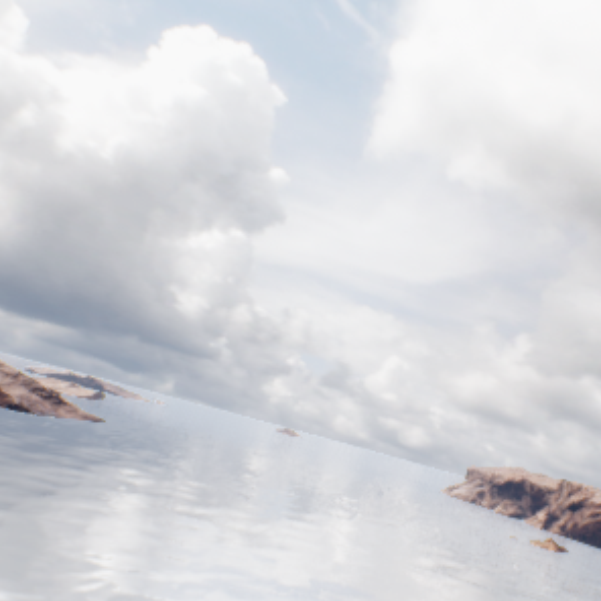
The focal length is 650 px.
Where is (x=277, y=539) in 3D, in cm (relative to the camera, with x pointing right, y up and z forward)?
(-192, -2685, 7096)

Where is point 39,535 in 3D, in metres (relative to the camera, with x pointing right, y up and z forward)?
(-19.01, -18.23, 51.61)

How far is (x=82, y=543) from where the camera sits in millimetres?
51925

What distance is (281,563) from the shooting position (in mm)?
60030

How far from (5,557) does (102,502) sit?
79.8ft

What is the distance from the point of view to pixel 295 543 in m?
71.1

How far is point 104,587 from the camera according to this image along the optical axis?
140ft

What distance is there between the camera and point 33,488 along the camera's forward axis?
67.8 meters

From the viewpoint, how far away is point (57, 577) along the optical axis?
4278 centimetres

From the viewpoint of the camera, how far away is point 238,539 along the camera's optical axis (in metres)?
66.3

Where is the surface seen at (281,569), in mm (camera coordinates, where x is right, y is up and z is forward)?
(-1222, -24689, 57765)

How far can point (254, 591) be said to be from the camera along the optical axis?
49.1 meters

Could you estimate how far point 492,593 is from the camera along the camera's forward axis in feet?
225
